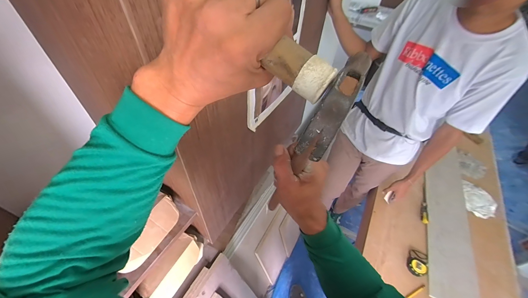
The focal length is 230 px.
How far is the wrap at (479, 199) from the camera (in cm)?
122.2
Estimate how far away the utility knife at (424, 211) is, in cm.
114.6
